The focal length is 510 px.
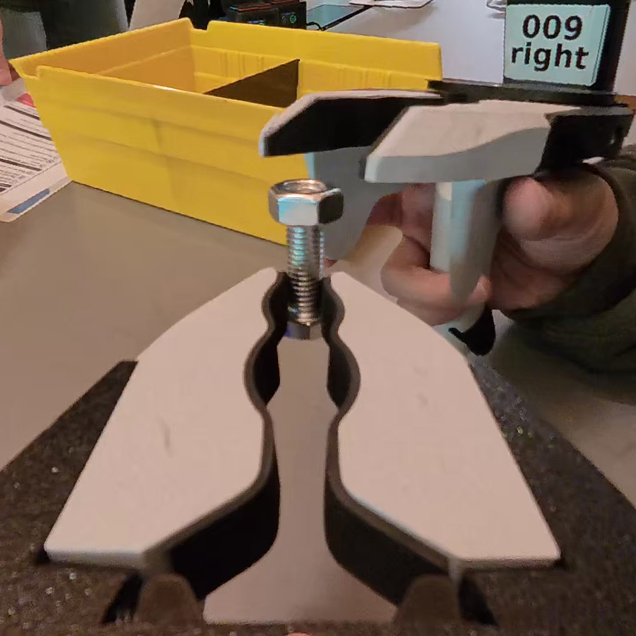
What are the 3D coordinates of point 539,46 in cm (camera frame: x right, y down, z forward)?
(9.2, -11.3, 21.6)

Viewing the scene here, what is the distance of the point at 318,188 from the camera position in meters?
0.12

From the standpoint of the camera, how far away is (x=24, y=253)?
366mm

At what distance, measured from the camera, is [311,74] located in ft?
1.61

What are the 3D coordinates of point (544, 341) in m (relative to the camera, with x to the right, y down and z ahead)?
(0.128, 0.013, 0.295)

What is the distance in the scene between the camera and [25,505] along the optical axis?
67mm

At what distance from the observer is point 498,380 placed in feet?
0.30

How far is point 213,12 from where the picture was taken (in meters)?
3.31

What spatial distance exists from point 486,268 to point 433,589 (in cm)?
13.1

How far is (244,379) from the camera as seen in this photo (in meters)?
0.09

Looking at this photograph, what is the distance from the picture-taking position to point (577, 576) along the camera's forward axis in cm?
6.2

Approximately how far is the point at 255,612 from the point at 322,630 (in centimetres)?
15.2

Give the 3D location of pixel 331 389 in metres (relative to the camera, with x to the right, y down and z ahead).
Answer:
(0.002, 0.016, 0.111)

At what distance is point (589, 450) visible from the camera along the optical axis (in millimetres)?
238
